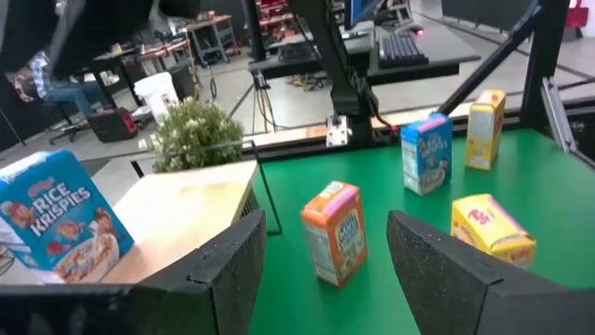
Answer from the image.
**Question:** What distance separates the blue box seen at [426, 136] from the camera?
**Answer:** 47.4cm

**Question:** Would a move to the left bring the gripper in line with the blue box seen at [426, 136]? Answer yes or no.
**Answer:** No

